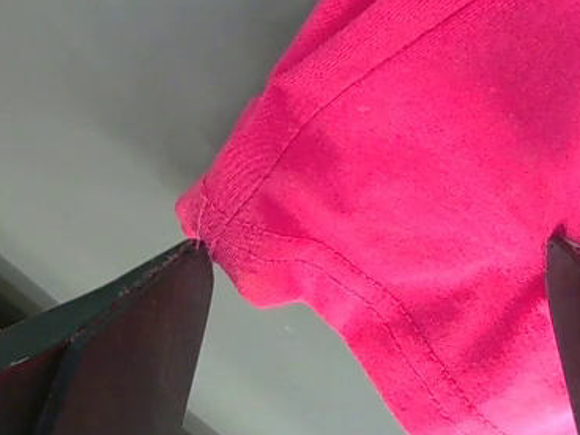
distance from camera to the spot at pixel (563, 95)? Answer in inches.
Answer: Looks like 4.3 in.
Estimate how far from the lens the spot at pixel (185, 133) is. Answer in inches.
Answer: The depth is 6.3 in.
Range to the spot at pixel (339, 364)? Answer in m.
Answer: Around 0.213 m.
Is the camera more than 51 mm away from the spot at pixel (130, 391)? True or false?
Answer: true
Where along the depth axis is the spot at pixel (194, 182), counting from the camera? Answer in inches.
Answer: Maybe 6.7 in.
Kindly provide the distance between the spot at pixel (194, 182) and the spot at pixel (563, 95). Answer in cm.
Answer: Roughly 9.9 cm.
